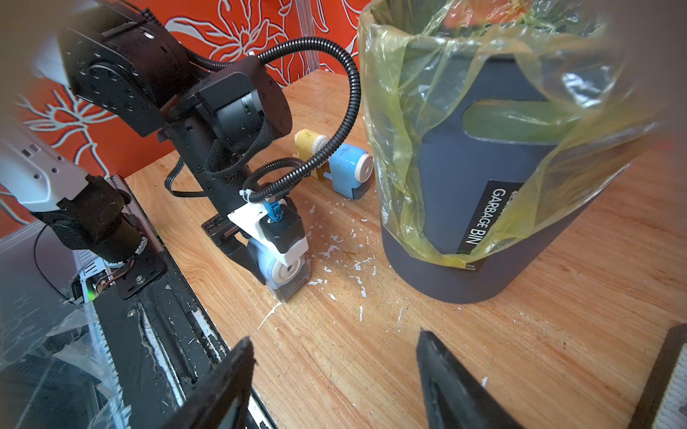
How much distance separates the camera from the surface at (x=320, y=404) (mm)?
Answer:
About 269 mm.
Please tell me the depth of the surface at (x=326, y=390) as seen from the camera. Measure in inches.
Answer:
About 10.9 in.
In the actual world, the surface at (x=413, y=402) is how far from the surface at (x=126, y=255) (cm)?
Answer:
About 49.2 cm.
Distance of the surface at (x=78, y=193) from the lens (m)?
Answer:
About 0.345 m.
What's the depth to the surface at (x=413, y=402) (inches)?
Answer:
About 10.2 in.
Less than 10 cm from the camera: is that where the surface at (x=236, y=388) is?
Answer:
Yes.
